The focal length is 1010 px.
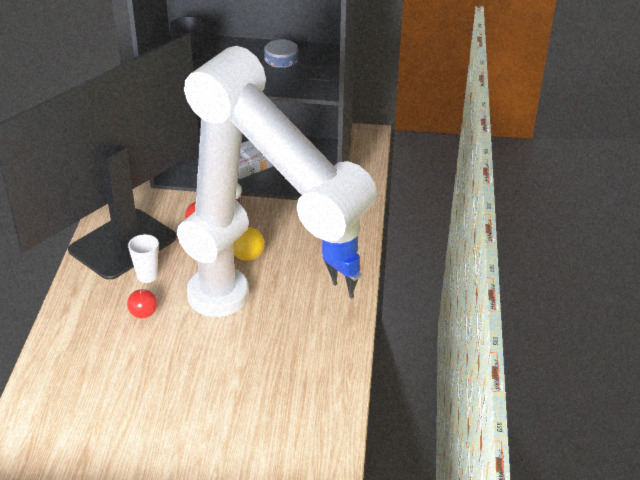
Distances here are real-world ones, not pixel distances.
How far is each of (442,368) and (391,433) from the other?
25.4cm

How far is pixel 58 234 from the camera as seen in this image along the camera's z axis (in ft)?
11.97

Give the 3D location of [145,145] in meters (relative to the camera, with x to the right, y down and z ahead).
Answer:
(-0.401, -0.217, 2.311)

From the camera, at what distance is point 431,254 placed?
3.58 m

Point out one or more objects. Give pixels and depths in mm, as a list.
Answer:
- monitor (100,155): 2213 mm

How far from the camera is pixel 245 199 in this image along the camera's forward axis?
254.8cm

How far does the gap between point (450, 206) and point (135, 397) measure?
2.01 m

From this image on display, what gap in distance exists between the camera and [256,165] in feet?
8.54

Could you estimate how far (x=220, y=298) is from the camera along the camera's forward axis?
7.275 ft

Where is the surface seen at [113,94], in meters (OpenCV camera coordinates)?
(-0.444, -0.313, 2.165)

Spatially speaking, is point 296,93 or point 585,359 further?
point 585,359

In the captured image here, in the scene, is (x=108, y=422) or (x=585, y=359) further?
(x=585, y=359)

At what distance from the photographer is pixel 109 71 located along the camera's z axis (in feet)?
6.98

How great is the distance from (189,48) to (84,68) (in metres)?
2.42

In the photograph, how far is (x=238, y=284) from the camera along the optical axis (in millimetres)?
2253

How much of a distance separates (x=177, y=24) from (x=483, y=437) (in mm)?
1340

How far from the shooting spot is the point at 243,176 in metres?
2.60

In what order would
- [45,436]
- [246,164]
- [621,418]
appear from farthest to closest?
[621,418]
[246,164]
[45,436]
